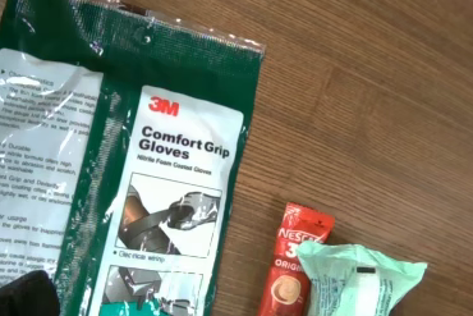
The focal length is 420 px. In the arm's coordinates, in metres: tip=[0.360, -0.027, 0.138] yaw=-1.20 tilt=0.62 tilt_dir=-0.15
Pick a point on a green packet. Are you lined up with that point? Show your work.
Green packet: at (110, 122)
Going straight down, the gripper lands at: (187, 227)
Offset right in the picture ≈ -0.040 m
Offset up in the picture ≈ 0.054 m
Picture right, in the arm's axes = (cos(yaw), sin(yaw)) = (cos(-1.20), sin(-1.20)) = (0.362, -0.932)
Picture up, in the arm's axes = (-sin(yaw), cos(yaw)) = (0.932, 0.362)
Move = offset right * picture right + offset up * picture up = -0.040 * (0.362, -0.932) + 0.054 * (0.932, 0.362) = (0.036, 0.057) m
Goal = tip + move = (0.360, -0.027) + (0.036, 0.057) = (0.396, 0.030) m
Length of the move = sqrt(0.036^2 + 0.057^2) = 0.067 m
Lined up (within 0.02 m)? 0.067 >= 0.02, so no
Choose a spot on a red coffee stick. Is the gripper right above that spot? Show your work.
Red coffee stick: at (306, 223)
Going straight down, the gripper lands at: (187, 227)
Offset right in the picture ≈ 0.072 m
Offset up in the picture ≈ 0.000 m
Picture right, in the arm's axes = (cos(yaw), sin(yaw)) = (cos(-1.20), sin(-1.20)) = (0.362, -0.932)
Picture up, in the arm's axes = (-sin(yaw), cos(yaw)) = (0.932, 0.362)
Move = offset right * picture right + offset up * picture up = 0.072 * (0.362, -0.932) + 0.000 * (0.932, 0.362) = (0.026, -0.067) m
Goal = tip + move = (0.360, -0.027) + (0.026, -0.067) = (0.386, -0.094) m
Length of the move = sqrt(0.026^2 + (-0.067)^2) = 0.072 m
Lined up (within 0.02 m)? 0.072 >= 0.02, so no
